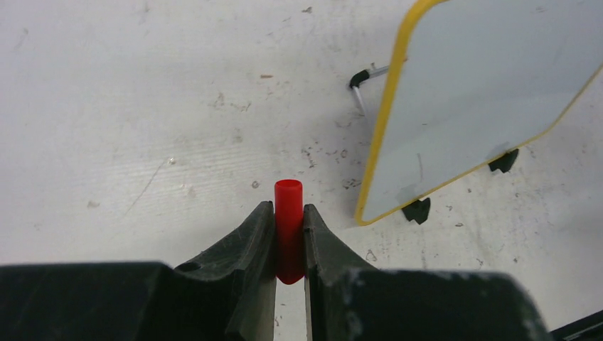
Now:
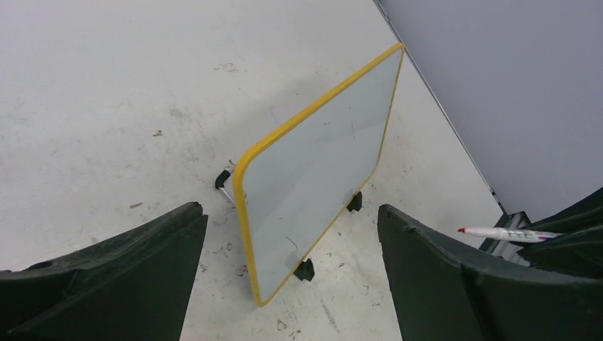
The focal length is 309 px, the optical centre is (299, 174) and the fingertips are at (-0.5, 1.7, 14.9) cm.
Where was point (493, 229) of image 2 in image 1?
out of view
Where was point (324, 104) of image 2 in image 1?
out of view
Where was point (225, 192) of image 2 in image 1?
[357, 95]
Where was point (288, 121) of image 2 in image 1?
out of view
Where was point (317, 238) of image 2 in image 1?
[444, 182]
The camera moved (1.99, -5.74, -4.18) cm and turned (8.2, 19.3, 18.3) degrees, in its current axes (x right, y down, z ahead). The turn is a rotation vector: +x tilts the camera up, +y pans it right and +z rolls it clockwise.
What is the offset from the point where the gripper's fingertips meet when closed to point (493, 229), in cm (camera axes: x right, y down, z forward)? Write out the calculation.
Match in image 1: out of view, so can't triangulate
Estimated depth: about 26.0 cm
Right of the camera: about 16.6 cm
Down from the camera: about 4.7 cm
Offset = (right, down, depth) - fingertips = (16.6, 4.7, 26.0) - (-0.5, 1.7, 14.9) = (17.1, 3.0, 11.1) cm
Between the fingers? no
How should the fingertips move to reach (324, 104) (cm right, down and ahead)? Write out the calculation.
Match in image 1: out of view, so can't triangulate
Estimated depth: about 26.3 cm
Right of the camera = (x - centre x) * depth / focal length = (324 - 299) * 26.3 / 309 = 2.1 cm
Down from the camera = (y - centre y) * depth / focal length = (104 - 174) * 26.3 / 309 = -6.0 cm
Offset = (right, down, depth) - fingertips = (2.1, -6.0, 26.3) - (-0.5, 1.7, 14.9) = (2.6, -7.7, 11.4) cm
Between the fingers? no
